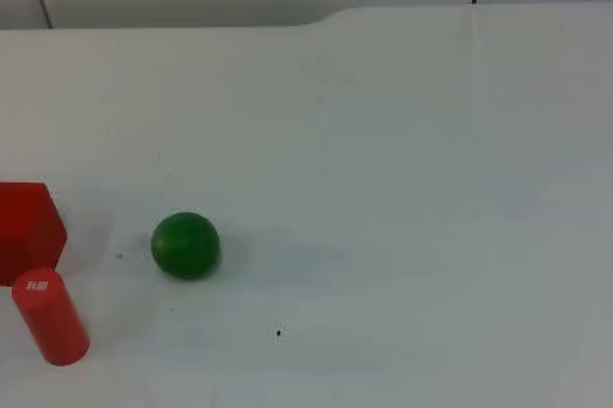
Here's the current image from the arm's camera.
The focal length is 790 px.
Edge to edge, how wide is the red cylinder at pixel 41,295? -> roughly 2.7 centimeters
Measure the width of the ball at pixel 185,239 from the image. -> roughly 4.3 centimeters
